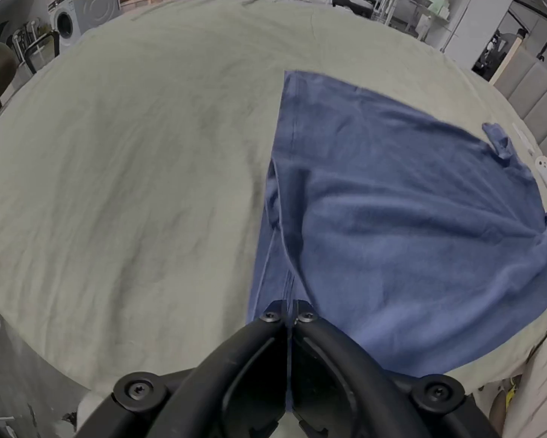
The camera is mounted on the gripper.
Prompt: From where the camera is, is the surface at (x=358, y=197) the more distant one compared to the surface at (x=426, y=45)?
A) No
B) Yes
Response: A

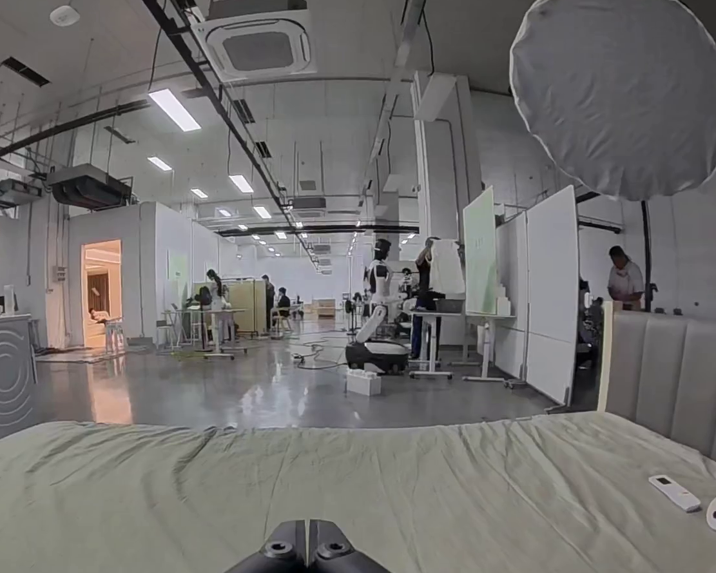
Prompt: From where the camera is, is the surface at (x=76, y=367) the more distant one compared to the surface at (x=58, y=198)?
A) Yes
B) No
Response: B

